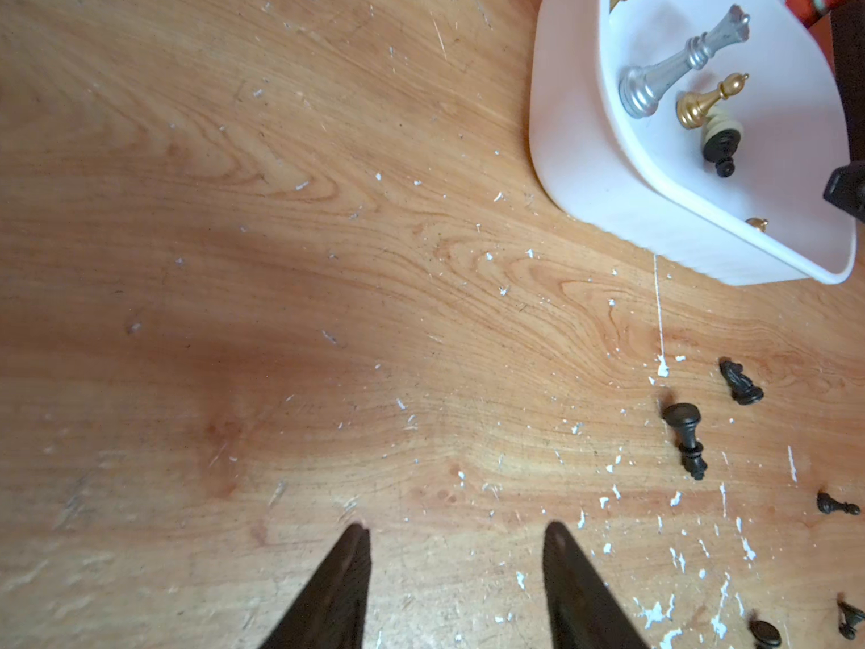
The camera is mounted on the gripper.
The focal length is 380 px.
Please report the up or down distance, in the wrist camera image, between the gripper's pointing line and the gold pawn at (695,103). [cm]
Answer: up: 9.7
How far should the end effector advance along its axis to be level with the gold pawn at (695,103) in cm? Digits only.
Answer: 25.2
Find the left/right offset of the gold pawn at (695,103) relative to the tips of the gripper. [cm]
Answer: right: 17.5
